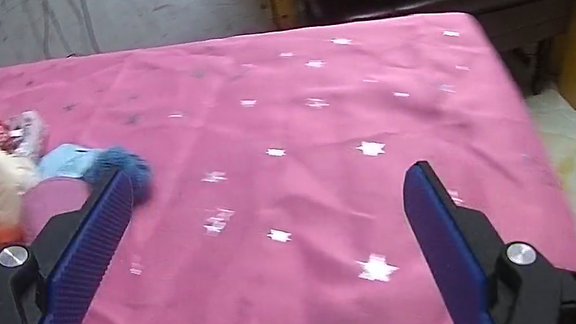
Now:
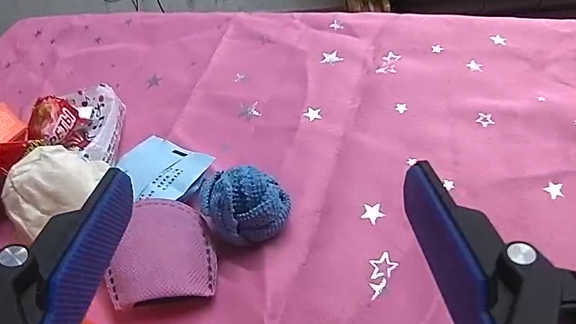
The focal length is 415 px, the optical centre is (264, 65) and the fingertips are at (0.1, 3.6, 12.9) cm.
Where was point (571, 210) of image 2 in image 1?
[388, 162]
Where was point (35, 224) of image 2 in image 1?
out of view
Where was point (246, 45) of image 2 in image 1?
[139, 72]
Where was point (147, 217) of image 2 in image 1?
[51, 188]
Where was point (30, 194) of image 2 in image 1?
out of view
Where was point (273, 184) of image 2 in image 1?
[132, 156]
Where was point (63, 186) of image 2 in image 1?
out of view
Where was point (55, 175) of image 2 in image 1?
out of view
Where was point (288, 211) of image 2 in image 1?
[148, 179]
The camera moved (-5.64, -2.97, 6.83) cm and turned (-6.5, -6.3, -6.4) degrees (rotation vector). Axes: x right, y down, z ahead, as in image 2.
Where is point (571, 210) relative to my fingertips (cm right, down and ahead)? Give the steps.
Same point in image 1: (388, 162)
Lens distortion: too large to triangulate
Depth by eye ≈ 14.4 cm
Right of the camera ≈ 14.3 cm
Down from the camera ≈ 6.7 cm
From the fingertips = (right, down, depth) − fingertips = (14.3, 6.7, 14.4) − (0.1, 3.6, 12.9) = (14.2, 3.1, 1.5) cm
Is that point where the fingertips would close? no
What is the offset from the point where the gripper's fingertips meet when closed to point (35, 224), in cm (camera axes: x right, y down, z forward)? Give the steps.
Same point in image 1: out of view, so can't triangulate
Depth by eye ≈ 15.2 cm
Right of the camera ≈ -10.0 cm
Down from the camera ≈ 7.0 cm
From the fingertips = (right, down, depth) − fingertips = (-10.0, 7.0, 15.2) − (0.1, 3.6, 12.9) = (-10.1, 3.4, 2.3) cm
Is that point where the fingertips would close? no
